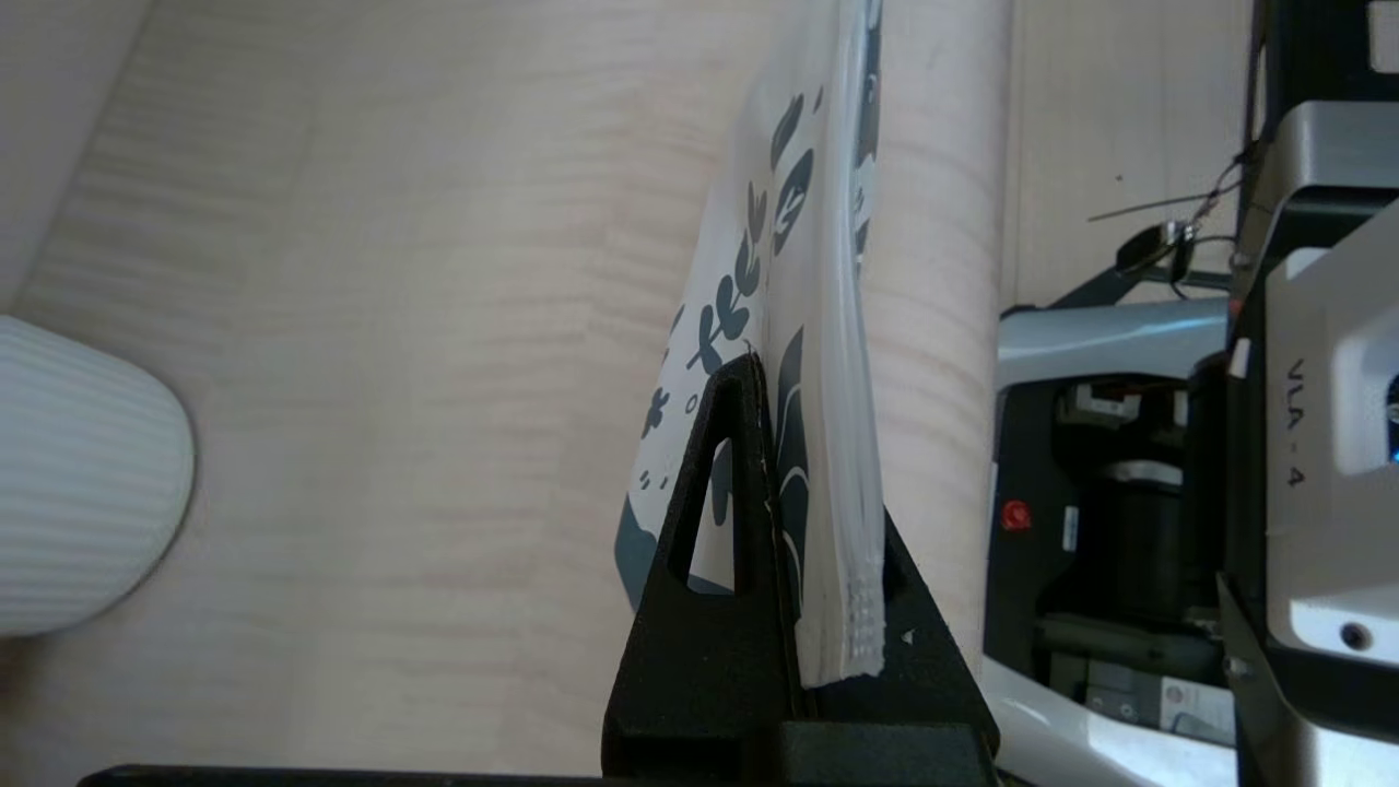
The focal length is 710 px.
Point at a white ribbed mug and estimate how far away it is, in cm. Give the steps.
Location: (94, 424)
Opposite edges: (97, 351), (97, 612)
Span in the image = 612 - 351 = 261 px
Actual span ≈ 8.2 cm
Distance from the camera = focal length * actual span / span in the image = 710 * 8.2 / 261 = 22.3 cm
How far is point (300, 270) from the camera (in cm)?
25.8
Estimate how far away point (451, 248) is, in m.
0.251
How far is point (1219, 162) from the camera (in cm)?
104.6
